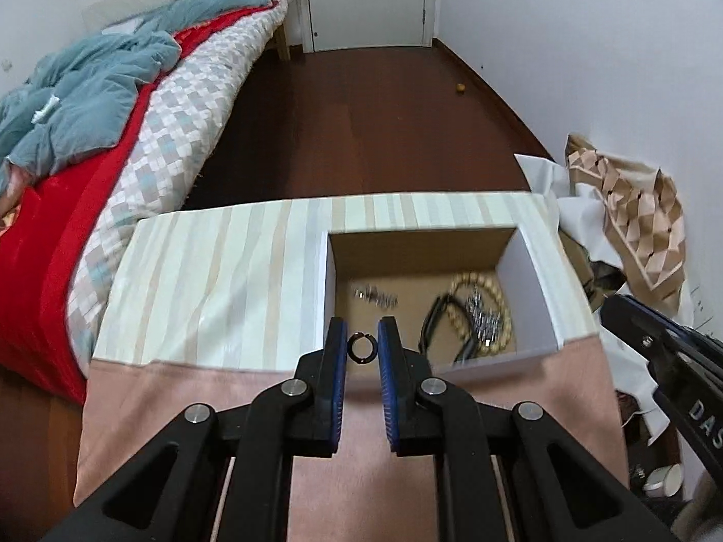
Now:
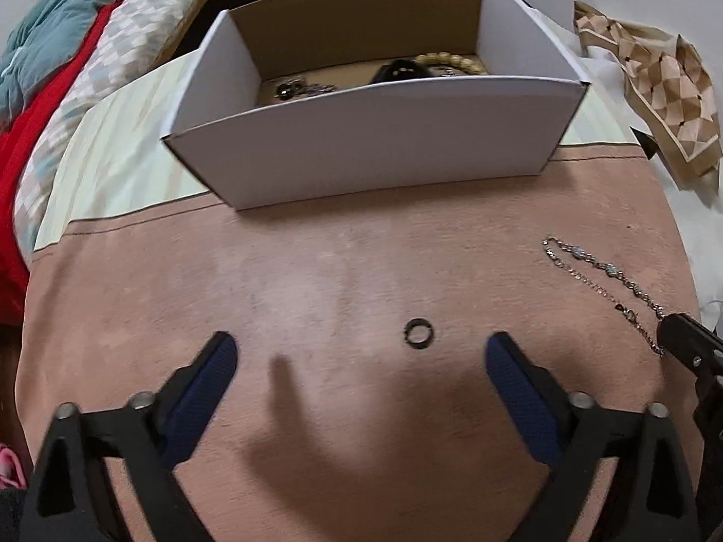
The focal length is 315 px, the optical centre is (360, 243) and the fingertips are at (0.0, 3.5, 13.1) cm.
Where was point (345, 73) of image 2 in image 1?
[402, 284]
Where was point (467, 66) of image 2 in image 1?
[489, 287]
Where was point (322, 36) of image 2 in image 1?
[392, 258]
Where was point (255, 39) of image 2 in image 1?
[342, 253]
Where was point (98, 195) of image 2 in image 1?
[188, 341]
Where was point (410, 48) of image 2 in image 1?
[449, 267]
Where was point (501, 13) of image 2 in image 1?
[520, 263]
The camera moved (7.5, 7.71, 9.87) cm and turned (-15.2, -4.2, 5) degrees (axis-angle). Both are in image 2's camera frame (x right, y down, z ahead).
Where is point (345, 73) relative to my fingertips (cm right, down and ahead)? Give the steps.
Match in image 1: (402, 284)
Lens distortion: too large to triangulate
Depth by eye: about 20.4 cm
Right of the camera: about -1.1 cm
Down from the camera: about -12.3 cm
Offset = (right, down, depth) - fingertips = (-1.1, -12.3, 20.4) - (0.0, 3.5, 13.1) = (-1.1, -15.8, 7.3) cm
Between the fingers? no
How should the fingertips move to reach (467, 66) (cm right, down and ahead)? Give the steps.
Match in image 1: (489, 287)
Lens distortion: too large to triangulate
Depth by eye: about 18.5 cm
Right of the camera: about 7.4 cm
Down from the camera: about -12.3 cm
Offset = (right, down, depth) - fingertips = (7.4, -12.3, 18.5) - (0.0, 3.5, 13.1) = (7.4, -15.8, 5.4) cm
Between the fingers? no
